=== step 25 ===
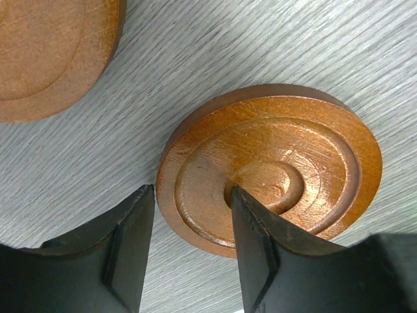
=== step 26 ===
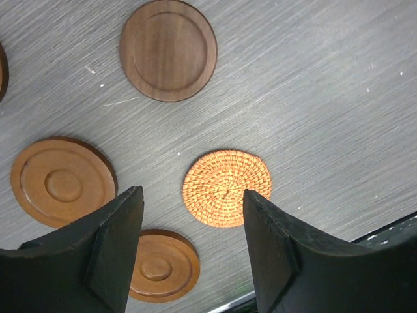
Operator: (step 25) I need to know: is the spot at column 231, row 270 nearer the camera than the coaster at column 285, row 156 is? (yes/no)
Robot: no
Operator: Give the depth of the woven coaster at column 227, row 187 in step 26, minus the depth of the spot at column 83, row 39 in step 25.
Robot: 22.0 cm
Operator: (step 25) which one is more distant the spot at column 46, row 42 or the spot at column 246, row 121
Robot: the spot at column 246, row 121
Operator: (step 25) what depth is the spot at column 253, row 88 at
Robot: 11.8 cm
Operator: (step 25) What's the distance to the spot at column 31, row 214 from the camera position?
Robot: 16.4 cm
